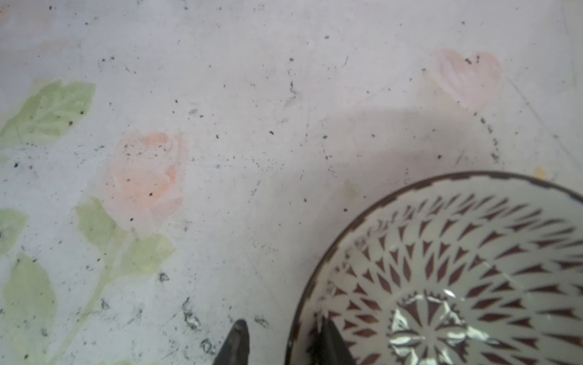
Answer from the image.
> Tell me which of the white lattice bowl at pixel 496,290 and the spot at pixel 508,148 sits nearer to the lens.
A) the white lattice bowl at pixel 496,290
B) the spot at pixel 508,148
A
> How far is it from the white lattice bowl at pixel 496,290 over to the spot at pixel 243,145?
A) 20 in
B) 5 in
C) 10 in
B
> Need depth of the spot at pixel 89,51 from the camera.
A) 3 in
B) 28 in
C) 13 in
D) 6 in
D
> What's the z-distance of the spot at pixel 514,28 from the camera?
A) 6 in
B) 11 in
A
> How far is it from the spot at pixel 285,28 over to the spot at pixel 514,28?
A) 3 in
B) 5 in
B
